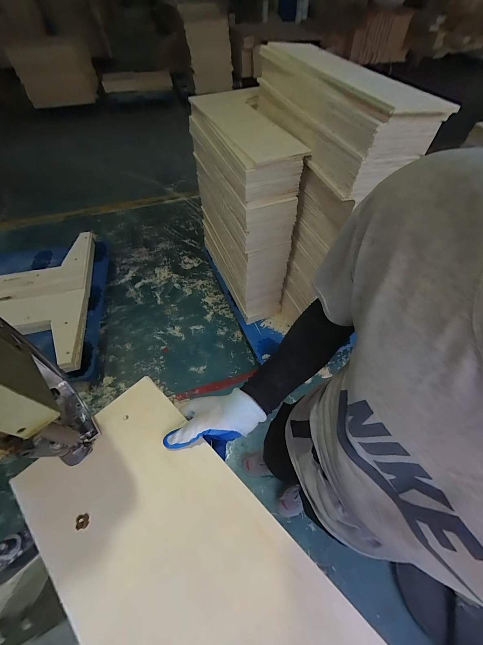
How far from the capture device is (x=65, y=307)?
164.6 cm

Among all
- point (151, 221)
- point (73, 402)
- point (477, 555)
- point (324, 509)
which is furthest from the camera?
point (151, 221)

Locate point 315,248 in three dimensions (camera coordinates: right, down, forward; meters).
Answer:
(0.312, -0.312, 1.096)

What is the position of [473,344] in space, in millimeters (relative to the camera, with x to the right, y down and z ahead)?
(155, 15, 173)

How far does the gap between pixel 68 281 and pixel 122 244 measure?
0.710m

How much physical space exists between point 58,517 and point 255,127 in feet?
4.574

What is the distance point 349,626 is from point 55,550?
34.4 cm

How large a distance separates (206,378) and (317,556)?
93.5 cm

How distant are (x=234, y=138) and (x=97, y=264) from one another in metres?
1.308

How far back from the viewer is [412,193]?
0.202m

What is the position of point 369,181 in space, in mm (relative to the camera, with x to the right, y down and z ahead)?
(380, -417, 766)

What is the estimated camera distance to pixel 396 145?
0.704 m

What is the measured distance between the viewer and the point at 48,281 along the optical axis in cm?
170.0

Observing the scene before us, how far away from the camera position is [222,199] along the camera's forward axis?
3.891 feet

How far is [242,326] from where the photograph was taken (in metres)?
1.595

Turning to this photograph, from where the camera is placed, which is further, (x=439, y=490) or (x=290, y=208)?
(x=290, y=208)

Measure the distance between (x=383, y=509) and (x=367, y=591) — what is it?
1.135 metres

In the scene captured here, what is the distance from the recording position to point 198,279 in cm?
197.7

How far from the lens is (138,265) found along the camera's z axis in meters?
2.084

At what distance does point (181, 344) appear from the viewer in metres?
1.671

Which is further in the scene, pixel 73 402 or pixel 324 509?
pixel 324 509

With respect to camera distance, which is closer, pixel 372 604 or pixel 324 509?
pixel 324 509

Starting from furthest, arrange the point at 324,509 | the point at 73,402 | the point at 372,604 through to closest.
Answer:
the point at 372,604
the point at 324,509
the point at 73,402
